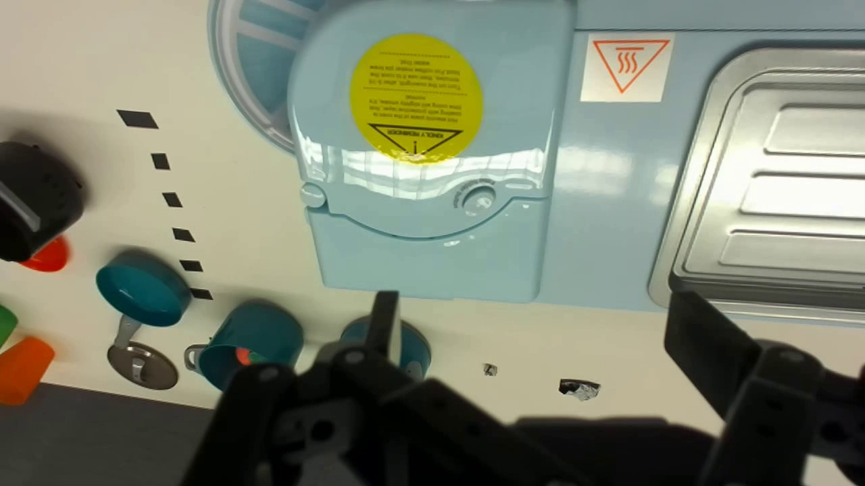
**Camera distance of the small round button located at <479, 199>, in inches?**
10.3 inches

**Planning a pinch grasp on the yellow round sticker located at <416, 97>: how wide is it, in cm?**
6.5 centimeters

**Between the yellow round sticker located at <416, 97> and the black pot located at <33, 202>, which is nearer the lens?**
the yellow round sticker

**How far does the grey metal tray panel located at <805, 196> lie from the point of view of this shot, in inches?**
9.8 inches

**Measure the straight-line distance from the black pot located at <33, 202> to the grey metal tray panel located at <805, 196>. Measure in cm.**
65.4 centimeters

